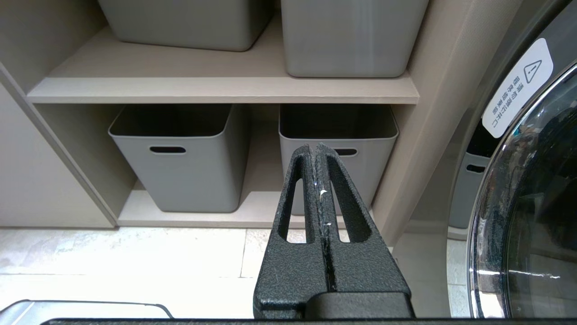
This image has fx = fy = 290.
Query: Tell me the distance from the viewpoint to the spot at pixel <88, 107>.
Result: 689 mm.
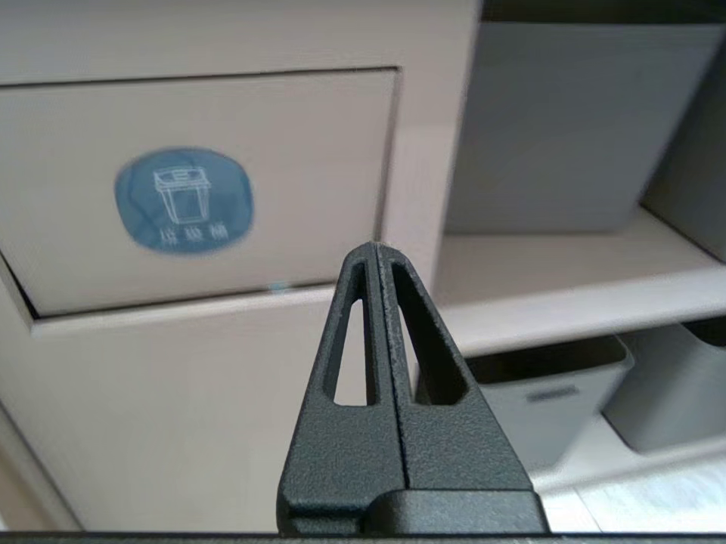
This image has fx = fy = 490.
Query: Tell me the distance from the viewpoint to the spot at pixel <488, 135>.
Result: 646 mm.
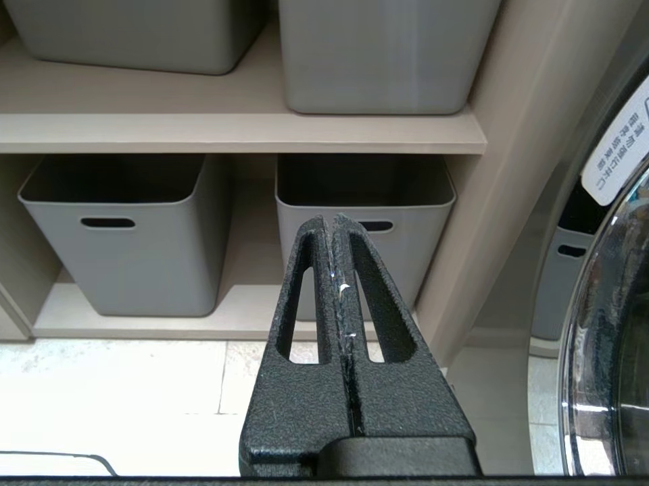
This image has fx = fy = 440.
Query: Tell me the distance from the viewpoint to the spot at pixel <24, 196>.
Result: 594 mm.
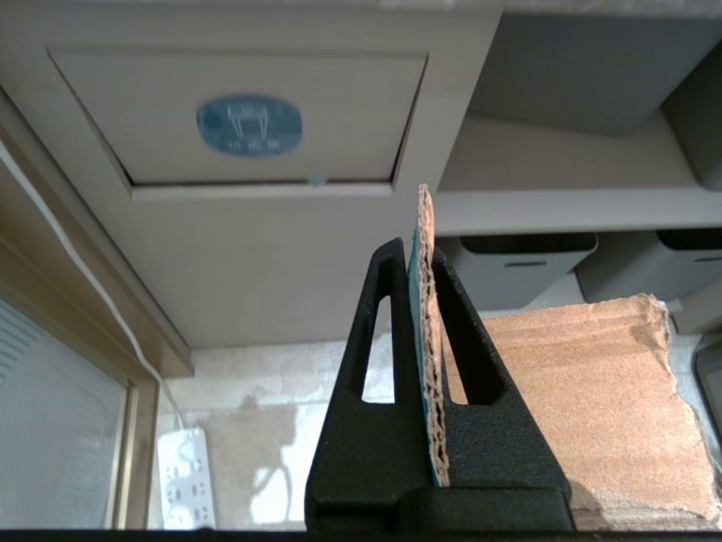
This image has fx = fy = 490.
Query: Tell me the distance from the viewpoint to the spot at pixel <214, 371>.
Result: 1041 mm.
